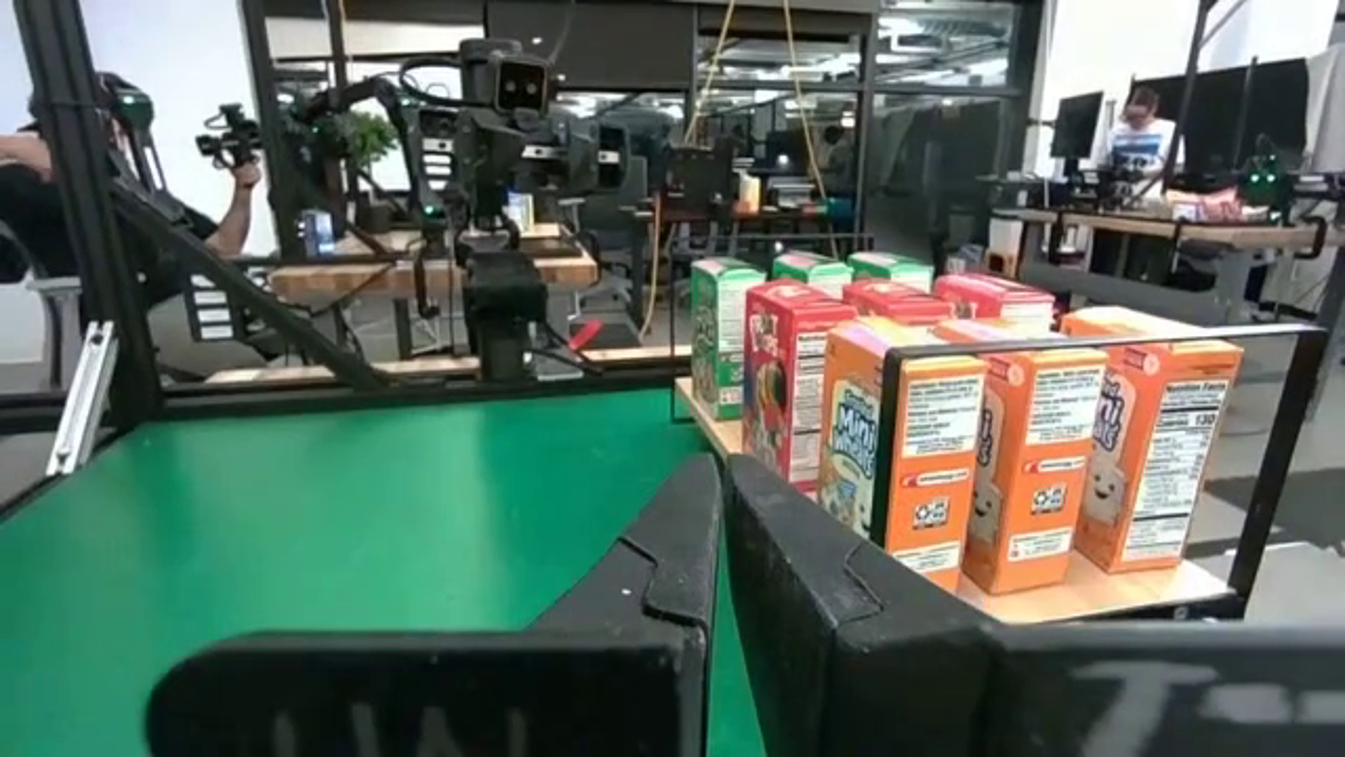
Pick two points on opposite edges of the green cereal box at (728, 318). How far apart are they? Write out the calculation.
Real size: about 12.7 cm
Endpoints: (728, 259), (728, 419)
Apparent size = 419 - 259 = 160 px
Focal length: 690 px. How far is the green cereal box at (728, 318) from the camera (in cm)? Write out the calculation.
Distance from the camera = focal length * real size / apparent size = 690 * 12.7 / 160 = 54.8 cm
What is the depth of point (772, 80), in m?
4.72
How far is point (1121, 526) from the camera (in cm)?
33.4
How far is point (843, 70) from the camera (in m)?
4.76
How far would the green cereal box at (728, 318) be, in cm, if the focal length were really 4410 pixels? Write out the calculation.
Distance from the camera = focal length * real size / apparent size = 4410 * 12.7 / 160 = 350.0 cm
